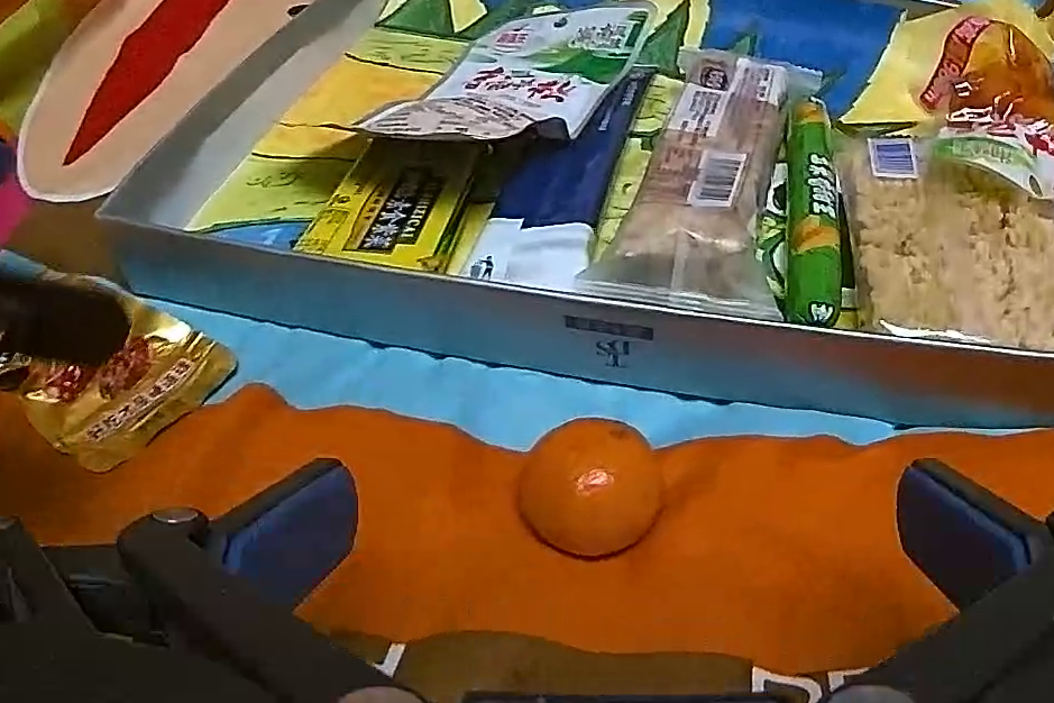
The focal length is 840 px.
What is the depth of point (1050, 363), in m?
0.201
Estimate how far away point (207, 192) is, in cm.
31.0
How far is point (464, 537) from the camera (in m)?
0.195
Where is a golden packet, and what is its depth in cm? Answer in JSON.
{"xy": [97, 414], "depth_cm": 20.7}
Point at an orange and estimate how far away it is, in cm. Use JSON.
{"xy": [589, 485], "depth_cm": 19.1}
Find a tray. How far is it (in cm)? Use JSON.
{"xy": [932, 384], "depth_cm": 21.2}
